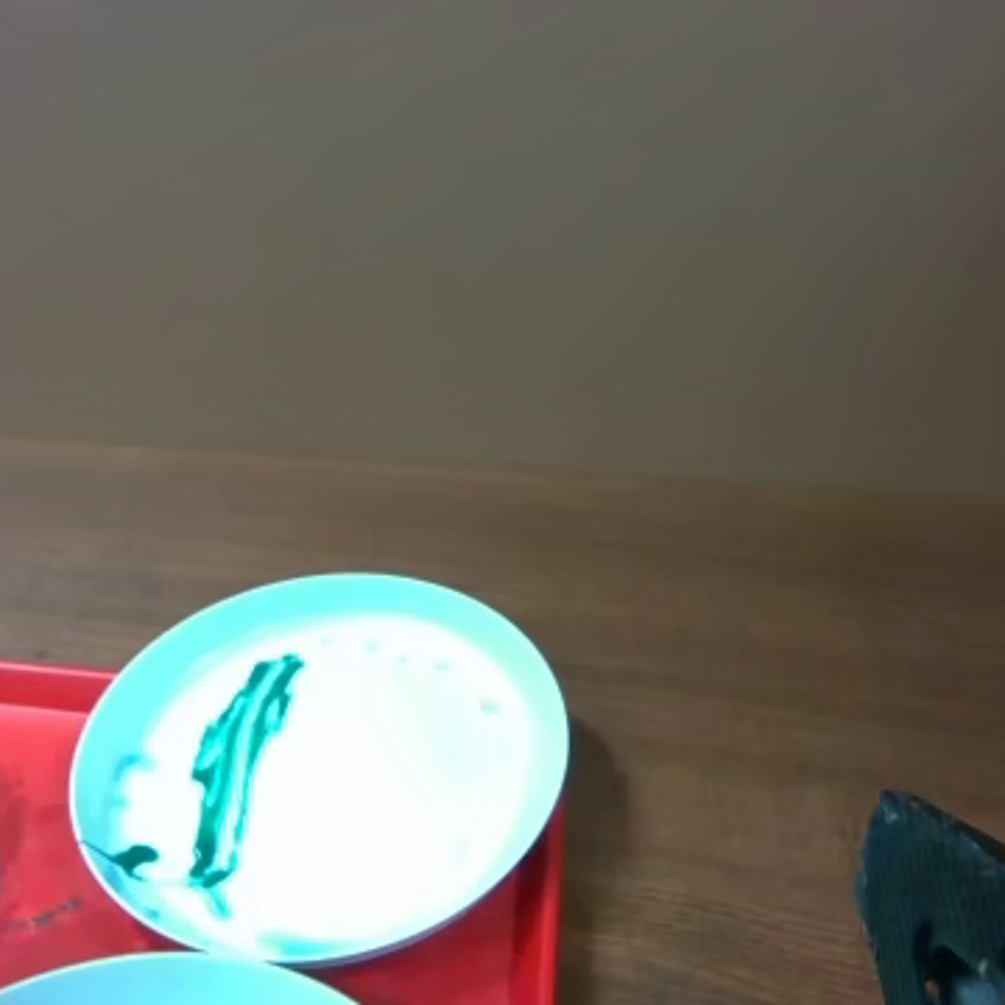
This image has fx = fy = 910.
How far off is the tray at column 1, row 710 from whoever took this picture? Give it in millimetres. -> 404 millimetres
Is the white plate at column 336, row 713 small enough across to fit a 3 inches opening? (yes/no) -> no
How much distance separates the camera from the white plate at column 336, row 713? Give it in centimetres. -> 37.3 centimetres
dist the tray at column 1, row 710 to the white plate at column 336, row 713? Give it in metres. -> 0.157 metres
